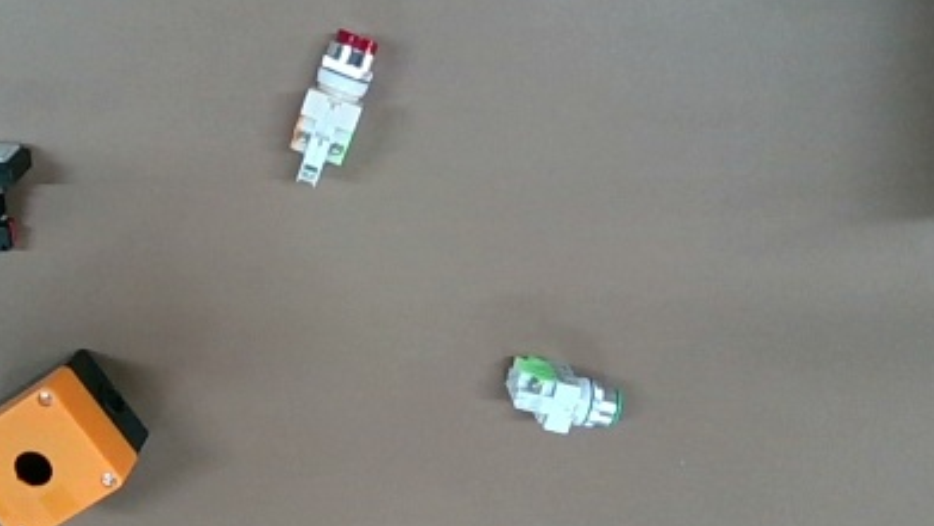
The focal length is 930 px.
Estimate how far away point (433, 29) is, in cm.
50.7
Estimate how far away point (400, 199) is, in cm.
53.2
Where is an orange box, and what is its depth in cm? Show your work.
Location: (58, 448)
Edge pixels: (12, 399), (91, 504)
Size in the image = √((91 - 12)² + (504 - 399)²) = 131 px
Real size ≈ 7.3 cm
Distance from the camera = focal length · real size / size in the image = 930 · 7.3 / 131 = 51.8 cm
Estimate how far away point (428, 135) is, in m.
0.52
